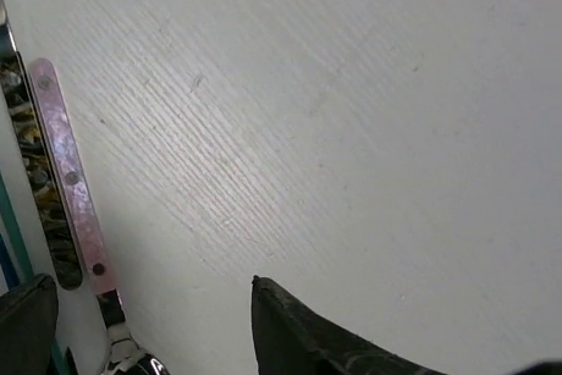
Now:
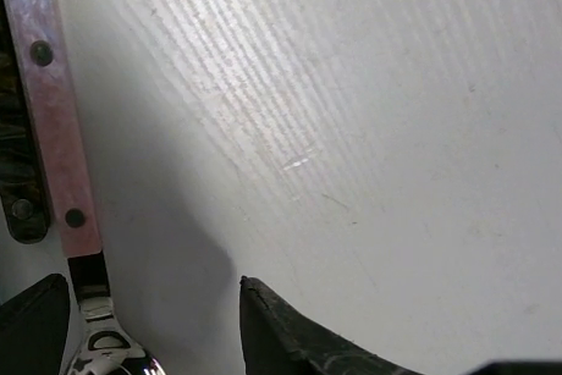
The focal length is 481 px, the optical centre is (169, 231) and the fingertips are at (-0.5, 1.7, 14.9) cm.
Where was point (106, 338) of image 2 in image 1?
[127, 350]
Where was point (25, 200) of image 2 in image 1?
[67, 263]
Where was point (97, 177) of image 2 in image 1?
[109, 244]
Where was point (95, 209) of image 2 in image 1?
[110, 263]
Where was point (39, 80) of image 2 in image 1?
[72, 192]
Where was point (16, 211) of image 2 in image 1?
[62, 270]
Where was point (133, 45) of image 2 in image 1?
[121, 167]
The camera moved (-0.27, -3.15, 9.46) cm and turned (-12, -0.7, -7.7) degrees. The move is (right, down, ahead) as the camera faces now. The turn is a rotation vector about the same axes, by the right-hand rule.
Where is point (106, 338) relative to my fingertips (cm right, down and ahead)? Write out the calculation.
Match in image 1: (127, 350)
Lens distortion: small
Corrected for the turn = (127, 350) rotated by (12, 0.7, 7.7) degrees = (126, 241)
Disparity in y = 241 - 338 = -97 px
Pixels from centre = 241 - 231 = 10 px
Depth = (focal length × move down - pixels from centre × move ahead) / disparity = (481 × (-3.15) - 10 × 9.46) / (-97) = (-1515.15 - 94.6) / (-97) = -1609.75 / (-97) = 16.6 cm
Right of the camera = (x - centre x) × depth / focal length = (106 - 169) × 16.6 / 481 = -2.2 cm
Down from the camera = (y - centre y) × depth / focal length = (338 - 231) × 16.6 / 481 = 3.7 cm
From the fingertips = (right, down, depth) - fingertips = (-2.2, 3.7, 16.6) - (-0.5, 1.7, 14.9) = (-1.7, 2.0, 1.7) cm
Between the fingers? no
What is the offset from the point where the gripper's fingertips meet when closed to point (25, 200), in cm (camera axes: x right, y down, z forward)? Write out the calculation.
Match in image 1: (67, 263)
Lens distortion: small
Corrected for the turn = (67, 263) rotated by (12, 0.7, 7.7) degrees = (75, 148)
Disparity in y = 148 - 200 = -52 px
Pixels from centre = 148 - 231 = -83 px
Depth = (focal length × move down - pixels from centre × move ahead) / disparity = (481 × (-3.15) - (-83) × 9.46) / (-52) = (-1515.15 - (-785.18)) / (-52) = -729.97 / (-52) = 14.0 cm
Right of the camera = (x - centre x) × depth / focal length = (25 - 169) × 14.0 / 481 = -4.2 cm
Down from the camera = (y - centre y) × depth / focal length = (200 - 231) × 14.0 / 481 = -0.9 cm
From the fingertips = (right, down, depth) - fingertips = (-4.2, -0.9, 14.0) - (-0.5, 1.7, 14.9) = (-3.7, -2.6, -0.9) cm
Between the fingers? no
